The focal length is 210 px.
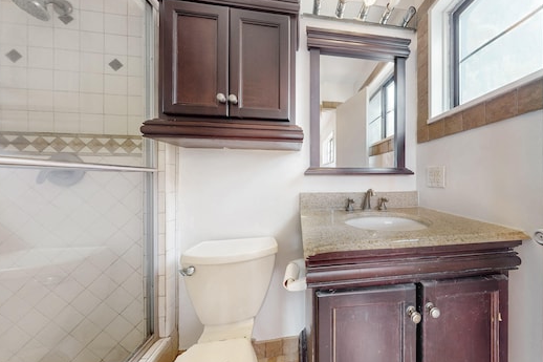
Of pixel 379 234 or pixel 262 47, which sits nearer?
pixel 379 234

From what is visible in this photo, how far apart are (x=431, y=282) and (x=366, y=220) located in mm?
439

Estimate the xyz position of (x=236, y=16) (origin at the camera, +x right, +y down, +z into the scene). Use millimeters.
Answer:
(-154, -716, 888)

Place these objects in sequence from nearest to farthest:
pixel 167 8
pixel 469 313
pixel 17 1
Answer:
pixel 469 313
pixel 167 8
pixel 17 1

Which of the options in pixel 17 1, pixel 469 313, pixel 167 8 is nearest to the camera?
pixel 469 313

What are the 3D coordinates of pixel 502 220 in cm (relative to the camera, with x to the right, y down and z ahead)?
(90, 15, 82)

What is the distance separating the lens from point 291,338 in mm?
1252

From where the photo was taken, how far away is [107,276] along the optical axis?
3.76 ft

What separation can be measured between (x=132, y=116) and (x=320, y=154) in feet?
3.56

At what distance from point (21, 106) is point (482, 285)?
2.08 m

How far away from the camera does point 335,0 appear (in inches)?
46.4

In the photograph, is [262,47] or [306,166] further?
[306,166]

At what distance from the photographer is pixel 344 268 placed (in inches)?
24.5

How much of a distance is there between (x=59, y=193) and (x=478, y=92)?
2151 millimetres

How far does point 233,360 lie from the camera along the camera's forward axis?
2.72ft

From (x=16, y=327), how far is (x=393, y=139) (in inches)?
90.3

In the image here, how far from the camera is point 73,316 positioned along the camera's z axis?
111 cm

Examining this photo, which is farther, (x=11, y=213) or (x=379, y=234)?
(x=11, y=213)

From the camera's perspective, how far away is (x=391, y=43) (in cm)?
124

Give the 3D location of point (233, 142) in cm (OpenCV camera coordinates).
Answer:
(-18, -19, 98)

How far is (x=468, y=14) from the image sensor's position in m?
1.08

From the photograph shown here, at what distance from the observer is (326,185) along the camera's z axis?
125 cm

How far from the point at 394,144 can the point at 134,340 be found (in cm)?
184
